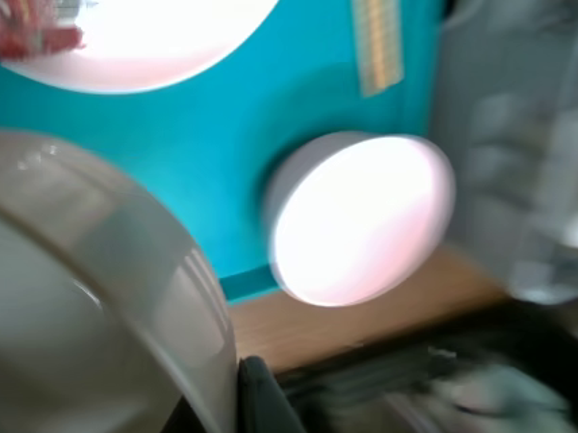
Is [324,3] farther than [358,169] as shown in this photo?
No

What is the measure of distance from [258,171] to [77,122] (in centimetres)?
11.3

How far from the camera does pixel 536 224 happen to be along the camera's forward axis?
0.866ft

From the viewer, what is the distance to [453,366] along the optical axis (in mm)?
460

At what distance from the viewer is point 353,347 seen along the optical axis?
41.9cm

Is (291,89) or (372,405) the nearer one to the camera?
(291,89)

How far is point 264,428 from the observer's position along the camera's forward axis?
62 millimetres

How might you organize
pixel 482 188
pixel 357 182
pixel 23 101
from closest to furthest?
pixel 23 101 → pixel 482 188 → pixel 357 182

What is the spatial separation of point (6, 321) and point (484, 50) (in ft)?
0.865

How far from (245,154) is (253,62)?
0.180ft

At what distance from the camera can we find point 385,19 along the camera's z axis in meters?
0.263

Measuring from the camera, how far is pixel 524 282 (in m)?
0.288

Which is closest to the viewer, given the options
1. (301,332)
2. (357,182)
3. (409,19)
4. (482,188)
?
(409,19)

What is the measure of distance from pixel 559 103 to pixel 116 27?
21.9 cm

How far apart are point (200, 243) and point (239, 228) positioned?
1.12 inches

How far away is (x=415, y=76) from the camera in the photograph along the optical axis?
0.285 m

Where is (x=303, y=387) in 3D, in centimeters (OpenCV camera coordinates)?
(1.2, 15.4, 39.7)

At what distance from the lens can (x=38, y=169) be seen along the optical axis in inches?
2.86

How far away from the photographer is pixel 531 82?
0.786 feet

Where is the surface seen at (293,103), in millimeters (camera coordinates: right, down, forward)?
(2, -69, 269)

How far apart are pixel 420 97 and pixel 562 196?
3.94 inches

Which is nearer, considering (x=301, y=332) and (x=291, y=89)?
(x=291, y=89)

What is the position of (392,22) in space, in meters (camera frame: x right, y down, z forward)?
(0.059, -0.114, 0.266)
